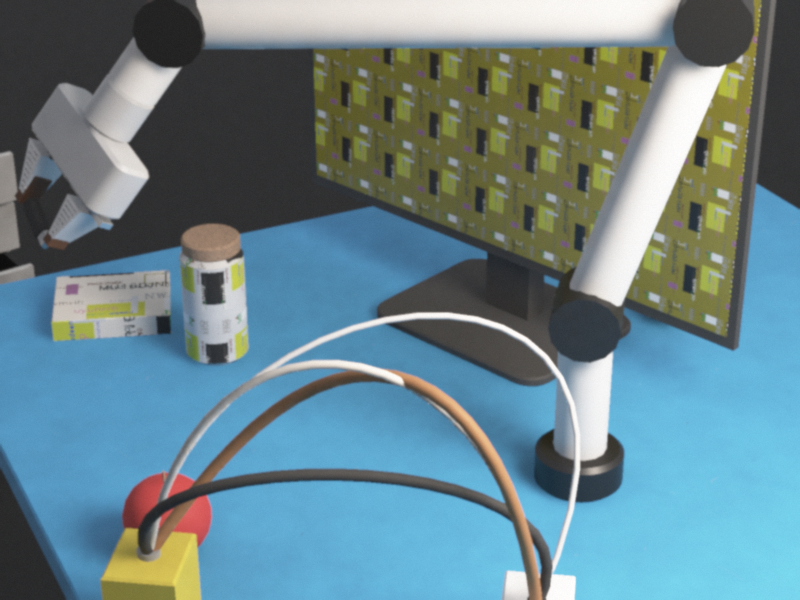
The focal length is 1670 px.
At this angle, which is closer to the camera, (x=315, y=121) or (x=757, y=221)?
(x=315, y=121)

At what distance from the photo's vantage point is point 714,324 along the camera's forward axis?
1.50 metres

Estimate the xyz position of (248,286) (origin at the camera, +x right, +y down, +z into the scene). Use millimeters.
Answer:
(-160, -14, 1766)

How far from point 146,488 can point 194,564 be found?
0.317ft

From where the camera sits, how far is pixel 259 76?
486.0cm

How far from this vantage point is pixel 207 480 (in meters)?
1.22

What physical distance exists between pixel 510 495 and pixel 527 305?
1.842 feet

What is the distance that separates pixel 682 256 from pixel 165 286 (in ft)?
1.78

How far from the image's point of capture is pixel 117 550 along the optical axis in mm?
1238

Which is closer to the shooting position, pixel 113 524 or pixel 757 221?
pixel 113 524

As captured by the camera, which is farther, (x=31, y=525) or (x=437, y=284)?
(x=437, y=284)

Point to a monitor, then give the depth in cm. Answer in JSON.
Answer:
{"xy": [538, 181], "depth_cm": 158.6}

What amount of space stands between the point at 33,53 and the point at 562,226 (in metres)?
3.73

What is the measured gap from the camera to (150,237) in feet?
12.89

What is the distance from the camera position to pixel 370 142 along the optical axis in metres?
1.73

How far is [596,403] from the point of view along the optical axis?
4.557ft

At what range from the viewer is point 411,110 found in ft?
5.49

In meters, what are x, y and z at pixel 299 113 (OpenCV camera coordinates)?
(-0.277, -0.513, 4.608)
